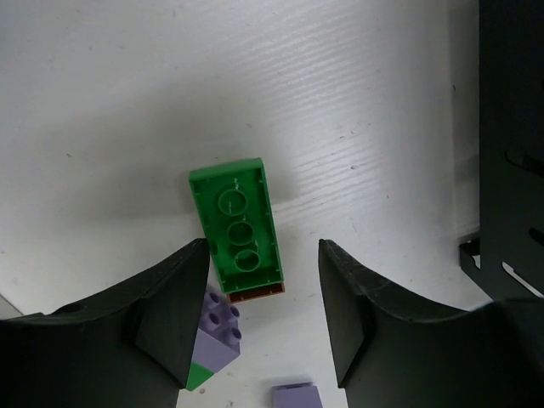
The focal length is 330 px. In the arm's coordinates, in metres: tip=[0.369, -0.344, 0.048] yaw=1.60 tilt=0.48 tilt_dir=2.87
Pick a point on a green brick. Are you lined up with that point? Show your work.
Green brick: pixel (239, 230)
Spot straight below the gripper: (259, 234)
Gap right in the image ≈ -0.010 m
Gap up in the image ≈ 0.004 m
Image right, in the arm's axes = (cos(yaw), sin(yaw)) = (cos(1.60), sin(1.60)) = (-0.029, 1.000)
Image up, in the arm's axes = (-sin(yaw), cos(yaw)) = (-1.000, -0.029)
Move = gap right × image right + gap up × image up = -0.010 × (-0.029, 1.000) + 0.004 × (-1.000, -0.029) = (-0.004, -0.010) m
Target = tip + move = (0.369, -0.344) + (-0.004, -0.010) = (0.365, -0.354) m
Length of the move = √((-0.004)² + (-0.010)²) = 0.011 m
Lined up (within 0.02 m)? 0.011 < 0.02, so yes
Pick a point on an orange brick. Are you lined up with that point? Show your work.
Orange brick: pixel (256, 294)
Spot straight below the gripper: (259, 234)
Gap right in the image ≈ -0.002 m
Gap up in the image ≈ -0.041 m
Image right, in the arm's axes = (cos(yaw), sin(yaw)) = (cos(1.60), sin(1.60)) = (-0.029, 1.000)
Image up, in the arm's axes = (-sin(yaw), cos(yaw)) = (-1.000, -0.029)
Move = gap right × image right + gap up × image up = -0.002 × (-0.029, 1.000) + (-0.041) × (-1.000, -0.029) = (0.041, -0.001) m
Target = tip + move = (0.369, -0.344) + (0.041, -0.001) = (0.410, -0.345) m
Length of the move = √(0.041² + (-0.001)²) = 0.041 m
Lined up (within 0.02 m)? 0.041 ≥ 0.02, so no
